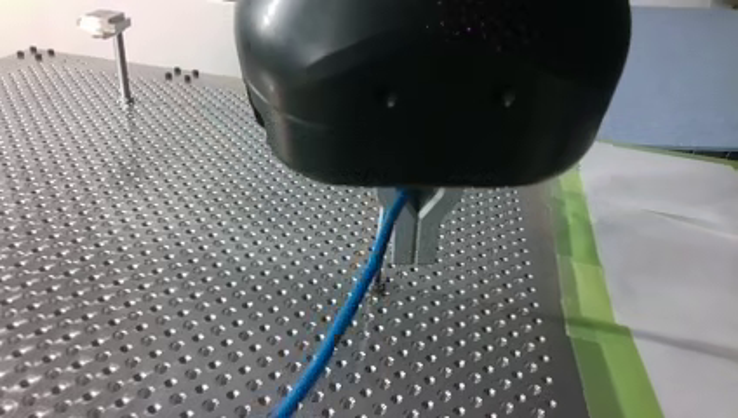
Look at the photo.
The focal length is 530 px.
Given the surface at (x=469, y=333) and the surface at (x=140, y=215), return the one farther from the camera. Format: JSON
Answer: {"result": "surface at (x=140, y=215)"}
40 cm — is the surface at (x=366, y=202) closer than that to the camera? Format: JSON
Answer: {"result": false}
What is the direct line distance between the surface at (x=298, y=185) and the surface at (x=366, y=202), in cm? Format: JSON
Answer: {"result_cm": 7.7}
